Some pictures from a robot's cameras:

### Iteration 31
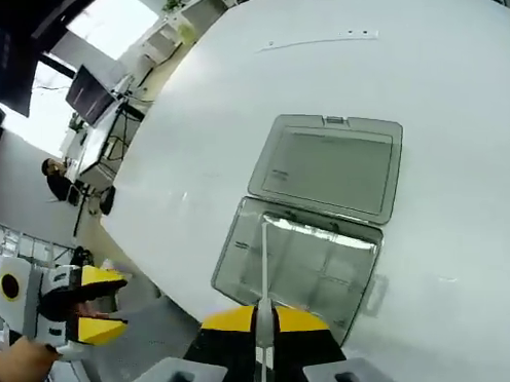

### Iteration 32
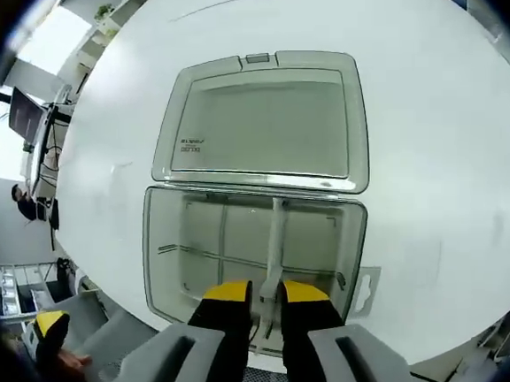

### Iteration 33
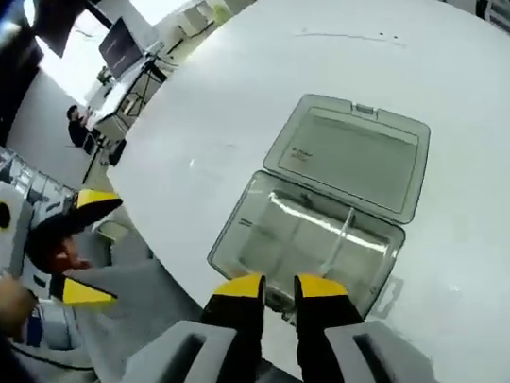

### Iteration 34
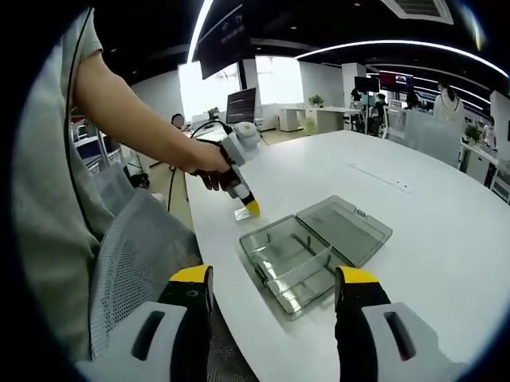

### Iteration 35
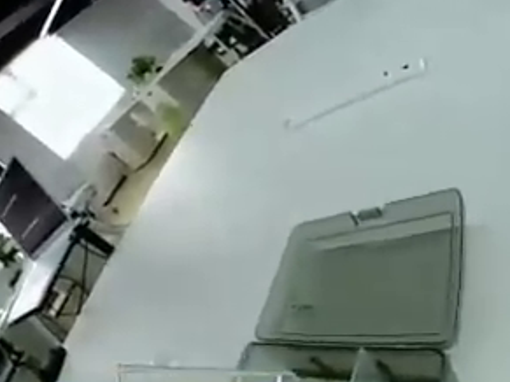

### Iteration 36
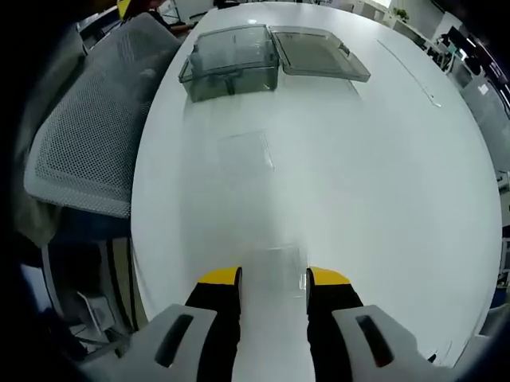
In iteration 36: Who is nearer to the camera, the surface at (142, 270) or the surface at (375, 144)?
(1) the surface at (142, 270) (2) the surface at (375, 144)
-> (1) the surface at (142, 270)
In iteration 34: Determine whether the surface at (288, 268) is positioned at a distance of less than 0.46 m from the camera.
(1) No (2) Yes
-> (2) Yes
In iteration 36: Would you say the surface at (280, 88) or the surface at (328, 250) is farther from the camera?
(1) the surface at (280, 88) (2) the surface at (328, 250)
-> (1) the surface at (280, 88)
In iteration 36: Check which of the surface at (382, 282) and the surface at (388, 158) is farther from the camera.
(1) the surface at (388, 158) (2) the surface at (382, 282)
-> (1) the surface at (388, 158)
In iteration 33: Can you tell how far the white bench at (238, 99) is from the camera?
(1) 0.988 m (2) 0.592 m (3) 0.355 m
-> (3) 0.355 m
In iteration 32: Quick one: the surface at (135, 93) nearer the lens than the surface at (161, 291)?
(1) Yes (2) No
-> (2) No
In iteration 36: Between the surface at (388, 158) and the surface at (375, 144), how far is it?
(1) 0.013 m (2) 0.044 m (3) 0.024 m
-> (3) 0.024 m
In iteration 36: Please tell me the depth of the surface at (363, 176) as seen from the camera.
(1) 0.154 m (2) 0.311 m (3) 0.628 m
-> (1) 0.154 m
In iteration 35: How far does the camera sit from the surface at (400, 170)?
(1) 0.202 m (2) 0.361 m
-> (2) 0.361 m
